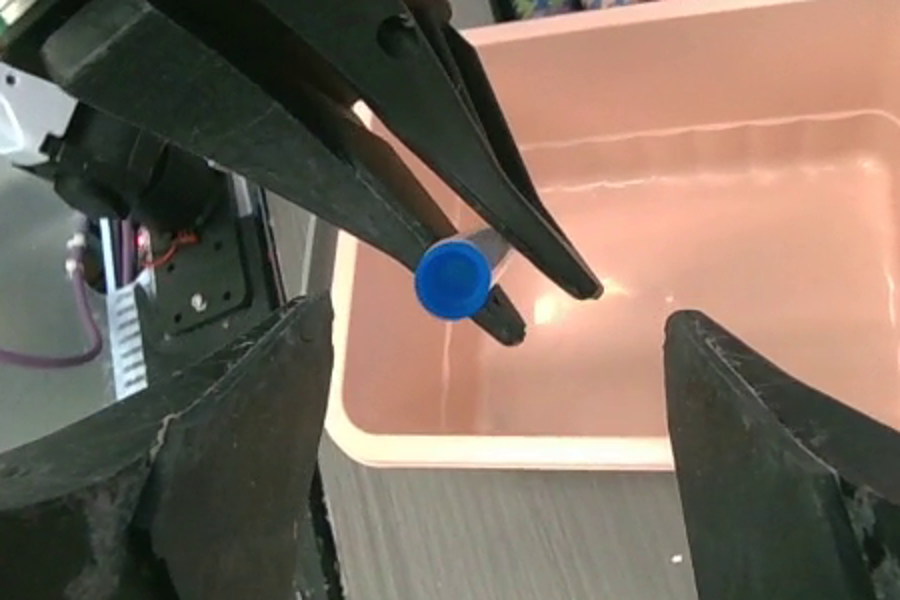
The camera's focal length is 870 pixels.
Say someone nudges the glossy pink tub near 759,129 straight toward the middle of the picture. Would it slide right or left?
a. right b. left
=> b
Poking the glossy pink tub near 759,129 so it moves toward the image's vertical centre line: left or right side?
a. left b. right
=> b
